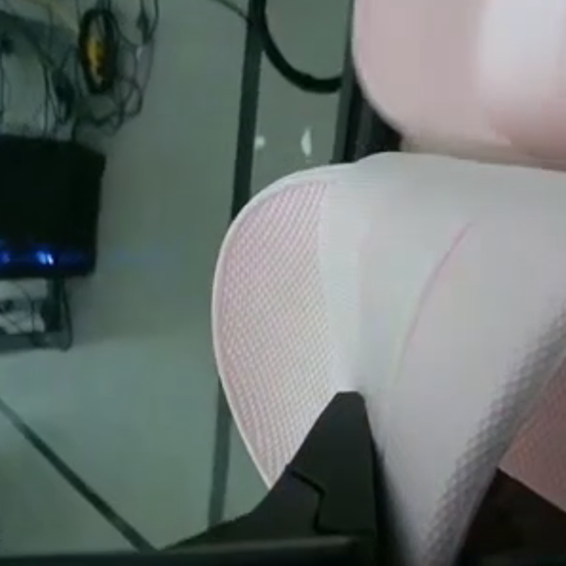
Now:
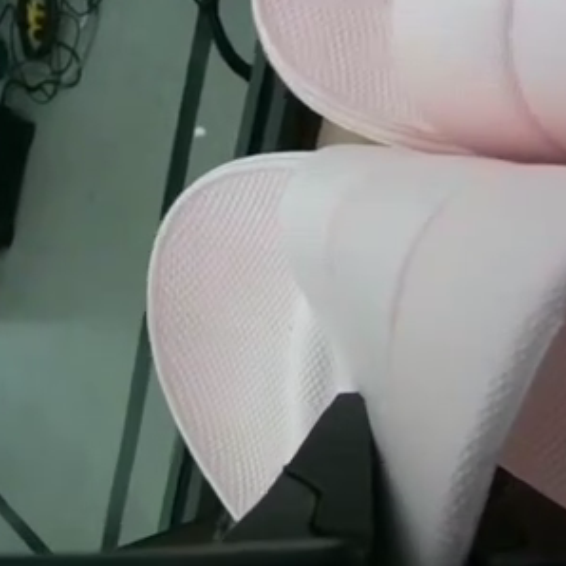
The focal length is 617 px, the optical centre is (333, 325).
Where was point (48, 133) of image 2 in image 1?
[117, 162]
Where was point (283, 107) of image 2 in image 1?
[371, 120]
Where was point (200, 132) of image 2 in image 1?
[260, 142]
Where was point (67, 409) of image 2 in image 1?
[161, 419]
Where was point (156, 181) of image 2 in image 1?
[223, 195]
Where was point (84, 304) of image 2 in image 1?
[167, 319]
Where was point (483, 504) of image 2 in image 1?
on the gripper
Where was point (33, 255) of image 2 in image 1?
[115, 277]
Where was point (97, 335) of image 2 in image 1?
[182, 346]
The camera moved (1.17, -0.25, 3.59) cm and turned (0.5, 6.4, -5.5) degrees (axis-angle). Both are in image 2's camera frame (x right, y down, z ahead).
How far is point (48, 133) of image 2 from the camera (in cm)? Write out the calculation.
Match in image 1: (117, 162)
Lens distortion: small
Corrected for the turn = (117, 162) rotated by (-0.5, -6.4, 5.5) degrees = (54, 136)
Parallax in x = 54 - 48 = 6 px, too small to triangulate
Depth ≈ 193.2 cm
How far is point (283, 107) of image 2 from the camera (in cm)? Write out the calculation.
Match in image 1: (371, 120)
Lens distortion: small
Corrected for the turn = (371, 120) rotated by (-0.5, -6.4, 5.5) degrees = (321, 128)
Parallax in x = 321 - 283 = 38 px
Pixels from centre = 321 - 333 = -12 px
Depth = (focal length × move right - pixels from centre × move ahead) / parallax = (617 × 1.17 - (-12) × 3.59) / 38 = (721.89 - (-43.08)) / 38 = 764.97 / 38 = 20.1 cm
